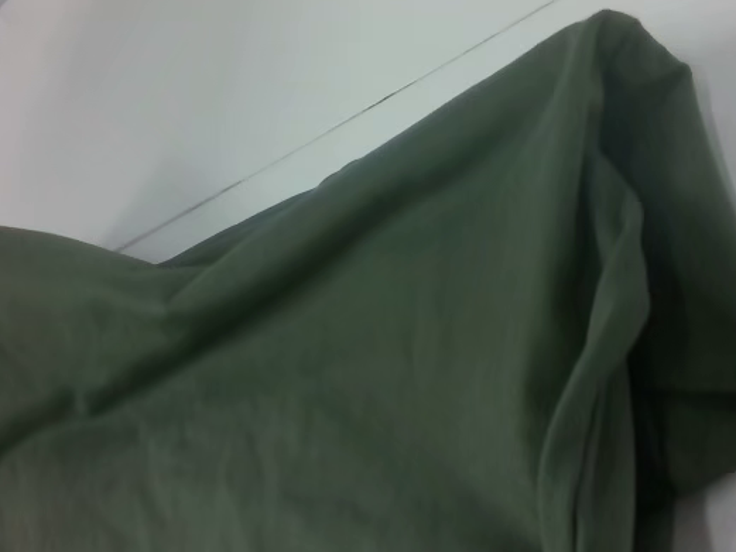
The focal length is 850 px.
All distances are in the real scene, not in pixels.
Going straight from point [211, 524] to point [589, 513] covers 170 mm.
Between point [129, 113] and point [243, 60], the distance is 136 mm.
The camera is separated from point [157, 72] by 655 mm.
Of point [349, 270] and point [129, 113], the one in front from the camera's view is point [349, 270].
From point [733, 47] to point [349, 270] it is 165 mm.
The depth of point [733, 47] is 289 mm.
